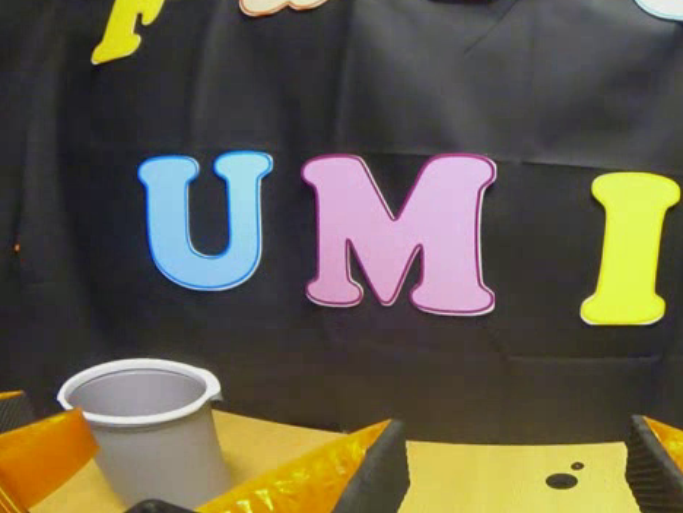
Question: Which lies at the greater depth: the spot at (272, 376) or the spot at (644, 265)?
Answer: spot at (272, 376)

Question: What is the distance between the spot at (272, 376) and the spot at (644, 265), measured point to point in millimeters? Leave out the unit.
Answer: 765

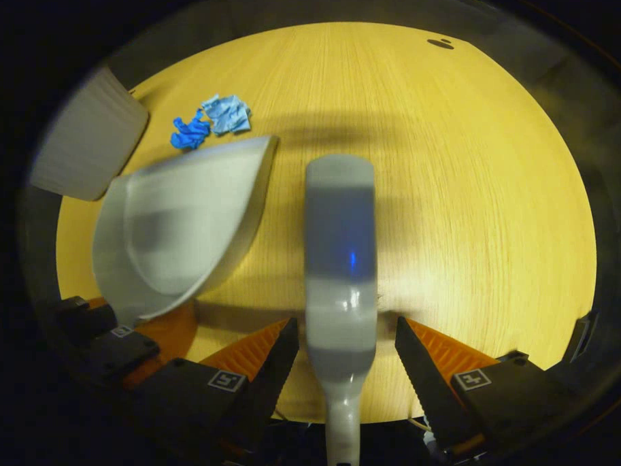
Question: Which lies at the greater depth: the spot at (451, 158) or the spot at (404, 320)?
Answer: spot at (451, 158)

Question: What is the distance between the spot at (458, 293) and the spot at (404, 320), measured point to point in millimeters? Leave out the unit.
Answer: 52

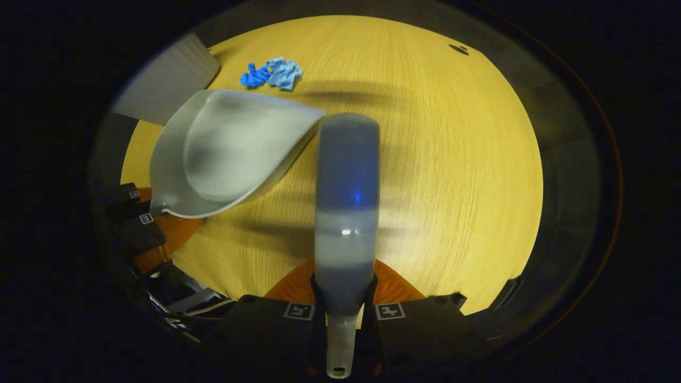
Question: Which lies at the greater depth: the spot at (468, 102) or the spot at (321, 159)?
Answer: spot at (468, 102)

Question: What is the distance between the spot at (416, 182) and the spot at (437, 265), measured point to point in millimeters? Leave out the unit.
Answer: 105

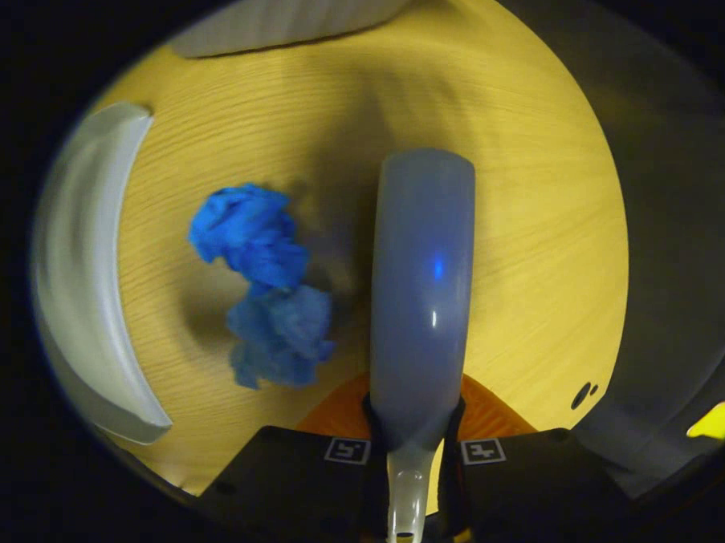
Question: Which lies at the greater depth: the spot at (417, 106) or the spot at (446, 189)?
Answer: spot at (417, 106)

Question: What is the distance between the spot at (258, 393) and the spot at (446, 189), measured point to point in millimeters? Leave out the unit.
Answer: 137

